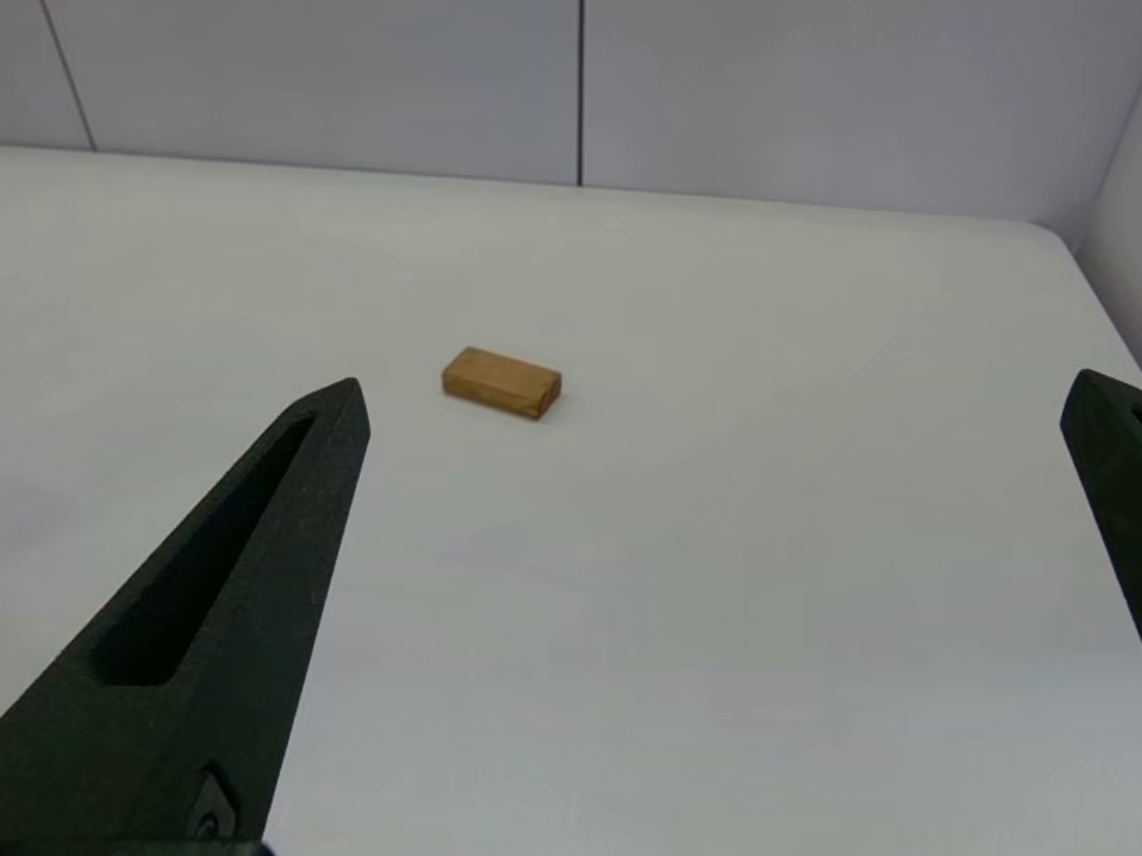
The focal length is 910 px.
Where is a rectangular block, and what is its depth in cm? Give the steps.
Pixel: (511, 385)
Opposite edges: (447, 366), (556, 398)
Span in pixels = √((556 − 447)² + (398 − 366)²) = 114 px
Actual span ≈ 6.2 cm
Distance from the camera = focal length × actual span ÷ span in pixels = 910 × 6.2 ÷ 114 = 49.5 cm
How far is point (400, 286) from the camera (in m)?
0.572
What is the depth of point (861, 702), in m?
0.348
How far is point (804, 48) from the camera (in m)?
0.606
